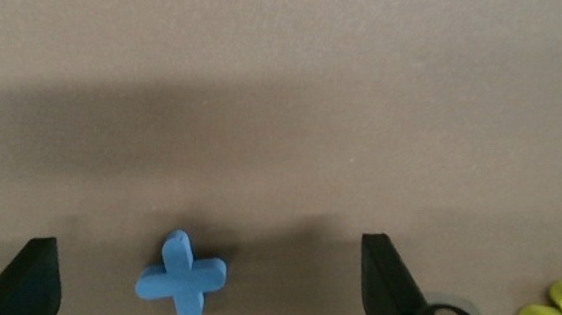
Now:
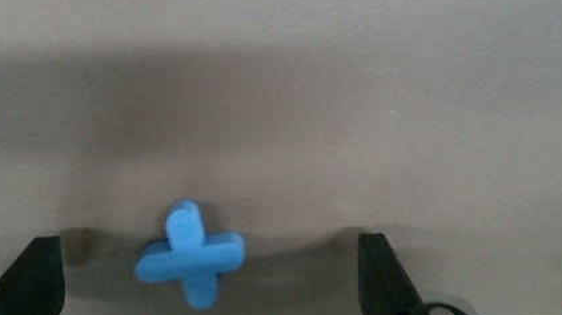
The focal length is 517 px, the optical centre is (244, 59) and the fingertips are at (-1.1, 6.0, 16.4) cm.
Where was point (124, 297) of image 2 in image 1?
[120, 295]
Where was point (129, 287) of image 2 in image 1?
[126, 289]
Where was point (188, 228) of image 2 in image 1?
[180, 254]
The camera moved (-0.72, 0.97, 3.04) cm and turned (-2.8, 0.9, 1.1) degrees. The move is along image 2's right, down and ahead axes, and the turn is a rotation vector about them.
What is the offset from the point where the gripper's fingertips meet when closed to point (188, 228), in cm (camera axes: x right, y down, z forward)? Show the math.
Match in image 1: (180, 254)
Lens distortion: small
With the camera's turn undone = (180, 254) rotated by (2.8, -0.9, -1.1) degrees = (176, 227)
Disparity in x = 176 - 188 = -12 px
Pixels from centre = 176 - 244 = -68 px
Depth = (focal length * move right - pixels from centre * move ahead) / disparity = (517 * (-0.72) - (-68) * 3.04) / (-12) = (-372.24 - (-206.72)) / (-12) = -165.52 / (-12) = 13.8 cm
Right of the camera = (x - centre x) * depth / focal length = (188 - 244) * 13.8 / 517 = -1.5 cm
Down from the camera = (y - centre y) * depth / focal length = (228 - 59) * 13.8 / 517 = 4.5 cm
Offset = (right, down, depth) - fingertips = (-1.5, 4.5, 13.8) - (-1.1, 6.0, 16.4) = (-0.4, -1.5, -2.6) cm
Between the fingers? maybe
